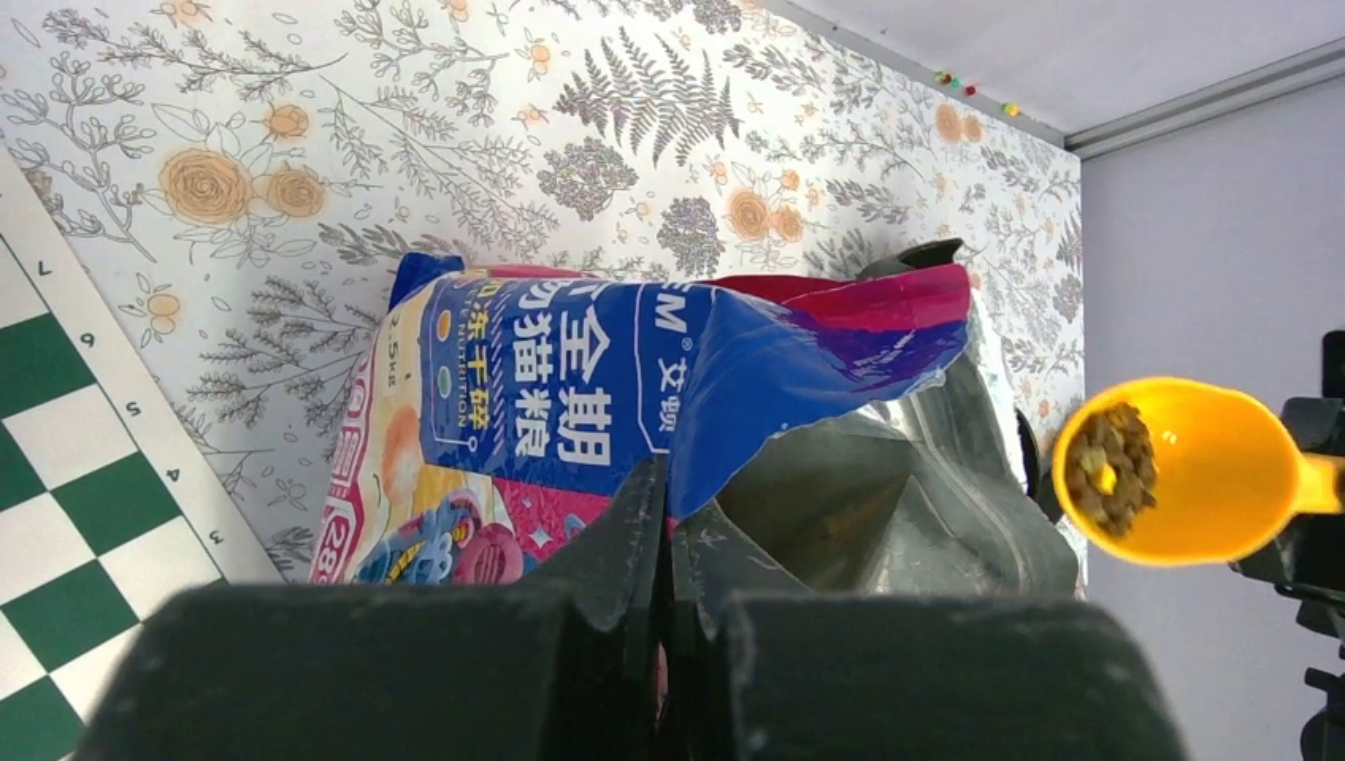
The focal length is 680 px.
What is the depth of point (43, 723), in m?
0.305
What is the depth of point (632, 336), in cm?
16.6
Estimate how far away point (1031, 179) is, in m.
0.764
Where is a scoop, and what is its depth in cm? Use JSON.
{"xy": [1239, 482], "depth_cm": 24.0}
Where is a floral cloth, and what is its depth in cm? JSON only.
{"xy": [619, 138], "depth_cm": 48.3}
